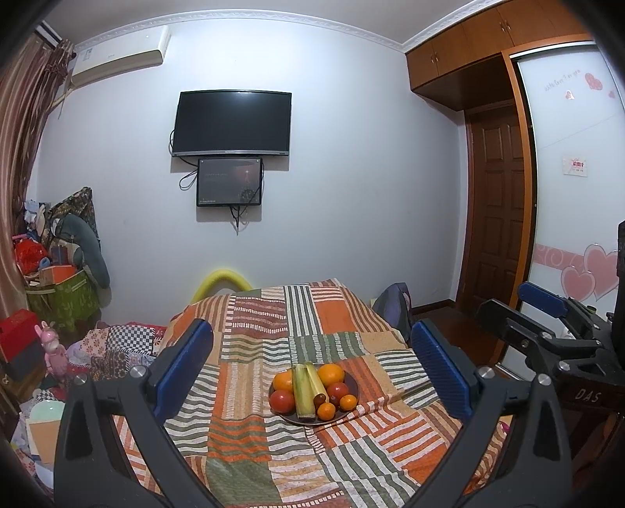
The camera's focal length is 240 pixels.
The estimated depth of the dark plate at (355, 385) from the camera is 1.5 feet.
The estimated depth of the backpack at (393, 305) from the camera is 5.4 feet.
The estimated depth of the yellow foam bumper at (219, 276) from the camera is 4.7 feet.
The estimated depth of the spot at (380, 346) from the camera is 2.2 feet.
